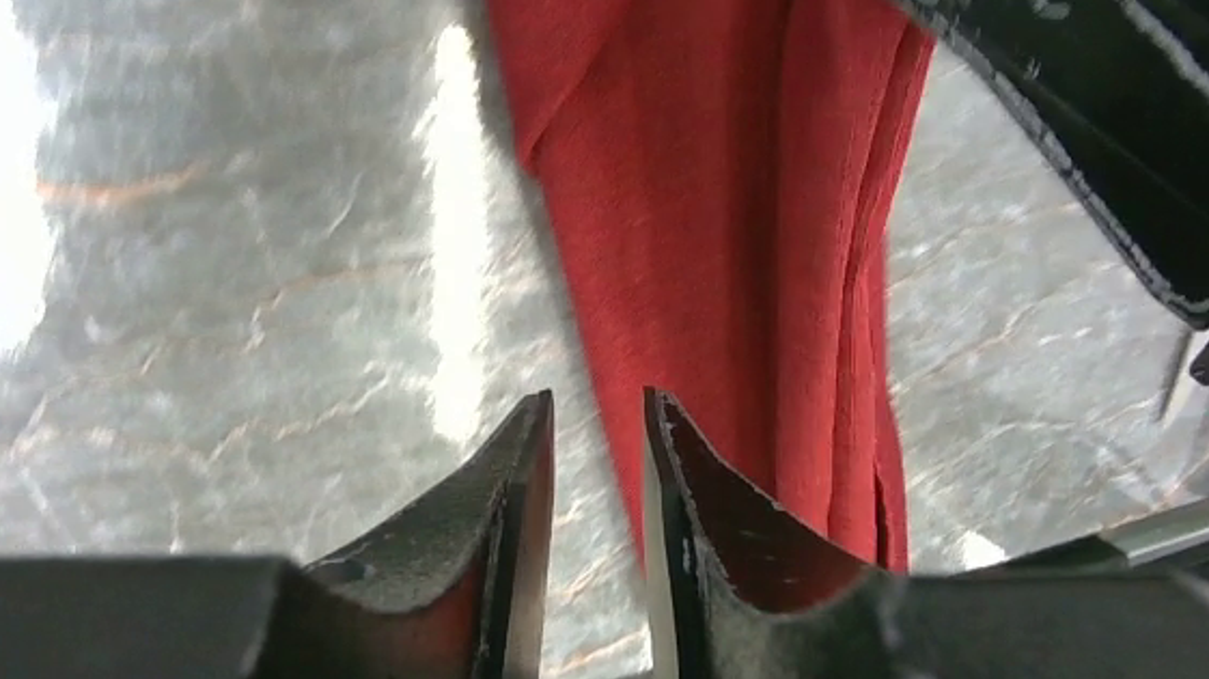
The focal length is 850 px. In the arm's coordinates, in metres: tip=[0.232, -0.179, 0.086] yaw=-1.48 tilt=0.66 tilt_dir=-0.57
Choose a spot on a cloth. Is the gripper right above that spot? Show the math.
Cloth: at (710, 76)
Spot straight below the gripper: (466, 279)
Error right in the image: about 0.061 m
Error up in the image: about 0.049 m
Image right, in the arm's axes = (cos(yaw), sin(yaw)) = (cos(-1.48), sin(-1.48)) = (0.091, -0.996)
Image up, in the arm's axes = (-sin(yaw), cos(yaw)) = (0.996, 0.091)
Move = error right * image right + error up * image up = 0.061 * (0.091, -0.996) + 0.049 * (0.996, 0.091) = (0.054, -0.056) m
Goal = tip + move = (0.232, -0.179) + (0.054, -0.056) = (0.286, -0.235) m
Distance to move = sqrt(0.054^2 + (-0.056)^2) = 0.078 m
Lined up (within 0.02 m)? 0.078 >= 0.02, so no
